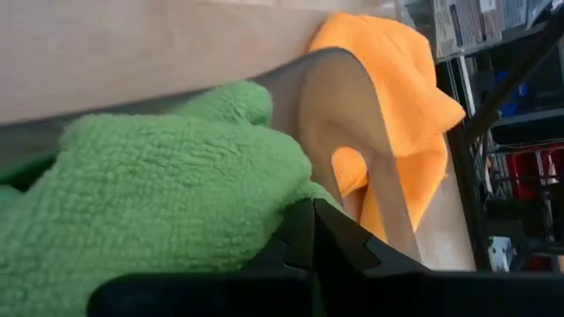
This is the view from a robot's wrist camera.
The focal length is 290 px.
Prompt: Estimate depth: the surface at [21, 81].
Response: about 4.0 inches

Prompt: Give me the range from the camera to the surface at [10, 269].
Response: about 2.5 inches

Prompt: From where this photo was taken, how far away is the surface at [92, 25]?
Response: about 4.7 inches

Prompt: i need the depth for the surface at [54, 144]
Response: about 4.2 inches

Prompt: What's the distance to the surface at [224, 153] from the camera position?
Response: about 3.7 inches

